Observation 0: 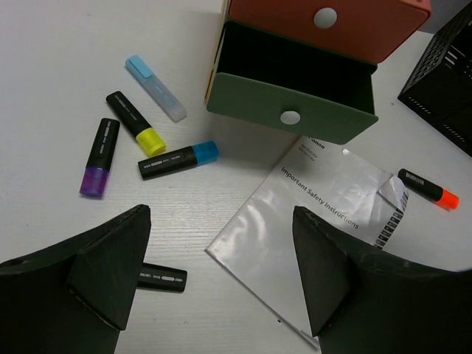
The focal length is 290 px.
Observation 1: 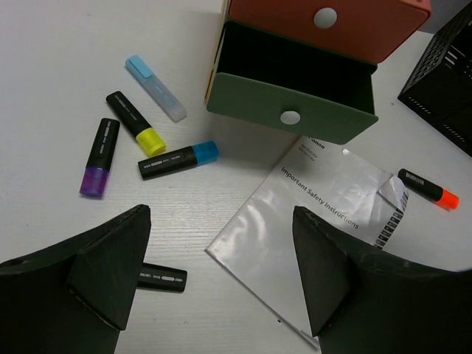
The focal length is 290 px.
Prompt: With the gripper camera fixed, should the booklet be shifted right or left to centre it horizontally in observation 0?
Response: left

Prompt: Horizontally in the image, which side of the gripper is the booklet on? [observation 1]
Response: right

